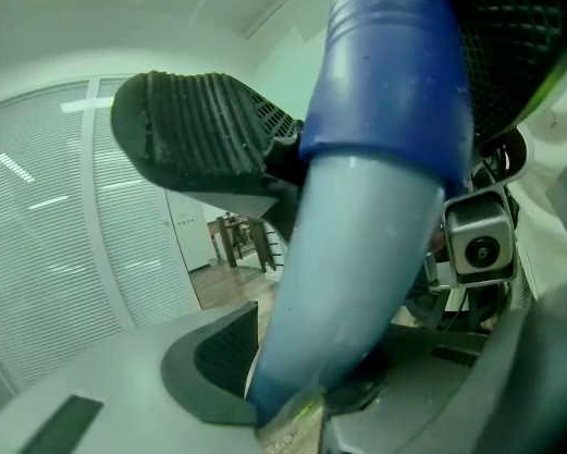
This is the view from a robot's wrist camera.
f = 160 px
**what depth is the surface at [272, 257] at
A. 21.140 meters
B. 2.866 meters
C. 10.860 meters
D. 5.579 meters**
B

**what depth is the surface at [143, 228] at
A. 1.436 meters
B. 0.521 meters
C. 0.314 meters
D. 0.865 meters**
D

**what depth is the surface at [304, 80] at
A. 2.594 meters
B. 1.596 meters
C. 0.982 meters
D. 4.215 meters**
C

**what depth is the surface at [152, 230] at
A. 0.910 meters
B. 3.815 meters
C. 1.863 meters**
A

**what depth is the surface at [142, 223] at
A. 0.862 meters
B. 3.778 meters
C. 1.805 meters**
A

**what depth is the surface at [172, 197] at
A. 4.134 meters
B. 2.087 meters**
A

